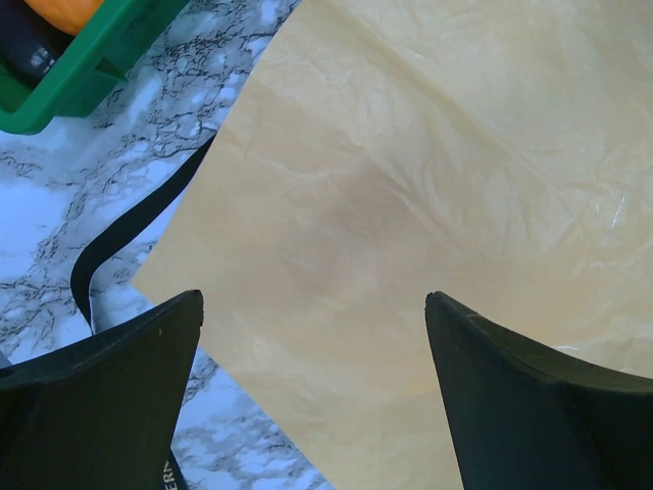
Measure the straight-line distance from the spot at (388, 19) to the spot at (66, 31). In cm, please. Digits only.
19.3
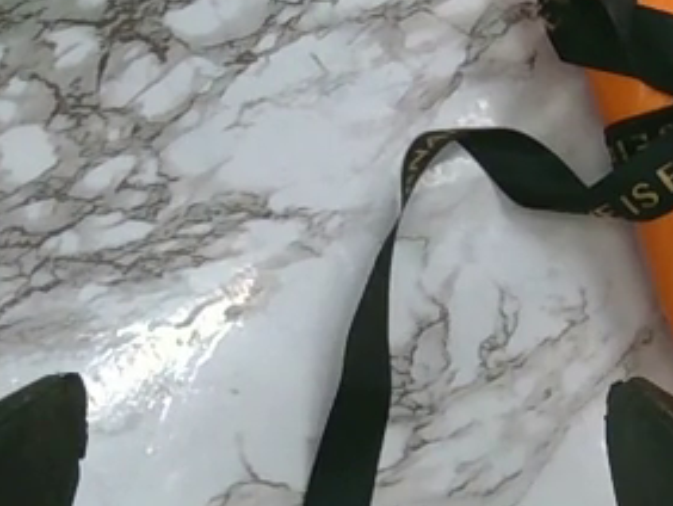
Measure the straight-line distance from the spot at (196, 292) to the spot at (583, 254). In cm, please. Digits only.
15.0
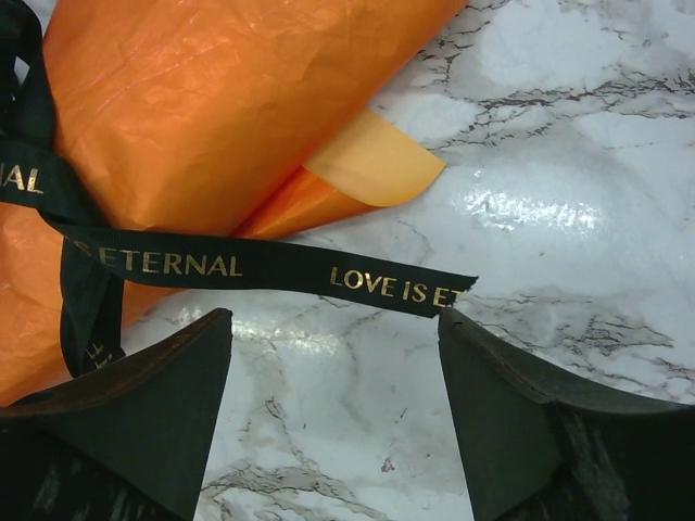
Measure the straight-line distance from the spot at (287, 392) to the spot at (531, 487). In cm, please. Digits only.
17.5
